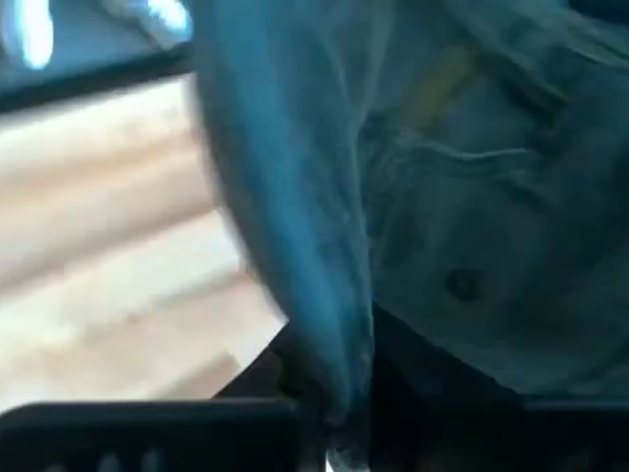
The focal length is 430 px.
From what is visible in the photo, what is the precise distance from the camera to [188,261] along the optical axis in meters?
0.28

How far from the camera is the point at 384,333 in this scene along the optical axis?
0.265ft

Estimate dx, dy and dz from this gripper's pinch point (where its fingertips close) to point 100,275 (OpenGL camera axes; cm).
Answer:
(-13.8, -0.5, -14.6)

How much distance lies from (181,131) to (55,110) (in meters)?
0.08

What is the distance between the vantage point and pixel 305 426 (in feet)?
0.11

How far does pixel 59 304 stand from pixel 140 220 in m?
0.07

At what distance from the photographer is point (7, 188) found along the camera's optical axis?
9.61 inches

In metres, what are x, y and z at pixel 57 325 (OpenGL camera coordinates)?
(-0.150, -0.052, -0.240)

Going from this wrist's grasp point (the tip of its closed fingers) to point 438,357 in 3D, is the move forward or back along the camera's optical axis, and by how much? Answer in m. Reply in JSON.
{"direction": "back", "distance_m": 0.038}

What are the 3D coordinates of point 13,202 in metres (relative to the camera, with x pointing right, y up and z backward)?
(-0.178, 0.020, -0.244)

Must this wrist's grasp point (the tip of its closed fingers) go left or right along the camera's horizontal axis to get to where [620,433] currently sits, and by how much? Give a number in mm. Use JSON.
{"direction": "right", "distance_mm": 18}

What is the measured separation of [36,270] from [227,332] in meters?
0.12

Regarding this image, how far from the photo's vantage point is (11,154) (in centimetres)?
24.8

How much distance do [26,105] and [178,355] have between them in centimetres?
18.3

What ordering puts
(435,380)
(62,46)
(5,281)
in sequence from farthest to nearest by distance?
(62,46) > (5,281) > (435,380)

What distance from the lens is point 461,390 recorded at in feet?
0.20

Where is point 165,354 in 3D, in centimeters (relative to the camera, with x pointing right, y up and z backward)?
(-9.3, -7.4, -26.2)

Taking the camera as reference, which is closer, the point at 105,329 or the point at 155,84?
the point at 105,329

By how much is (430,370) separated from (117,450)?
48 mm

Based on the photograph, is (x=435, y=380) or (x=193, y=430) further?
(x=435, y=380)

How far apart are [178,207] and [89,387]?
0.400 feet

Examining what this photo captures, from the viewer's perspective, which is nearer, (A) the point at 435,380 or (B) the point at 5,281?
(A) the point at 435,380

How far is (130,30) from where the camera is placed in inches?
11.55

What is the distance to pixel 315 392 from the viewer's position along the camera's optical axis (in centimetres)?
6.2

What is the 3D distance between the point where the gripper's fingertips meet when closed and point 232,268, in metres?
0.19

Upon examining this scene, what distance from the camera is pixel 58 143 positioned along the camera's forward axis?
26.0 centimetres

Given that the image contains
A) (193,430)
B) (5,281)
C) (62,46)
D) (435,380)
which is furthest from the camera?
(62,46)
